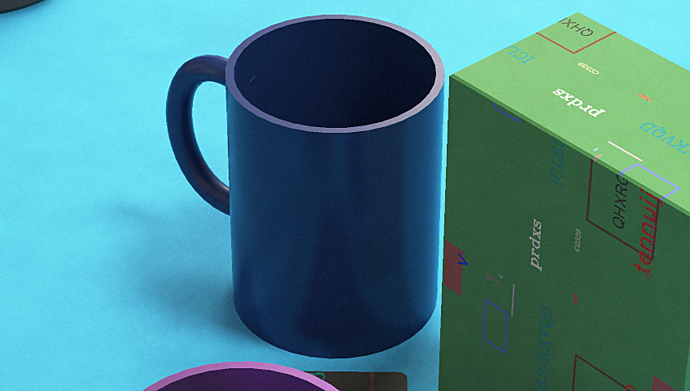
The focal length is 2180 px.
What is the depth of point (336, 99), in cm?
81.1
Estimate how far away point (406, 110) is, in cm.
80.0
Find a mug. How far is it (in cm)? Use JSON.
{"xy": [321, 190], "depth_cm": 74.5}
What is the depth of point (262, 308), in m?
0.788
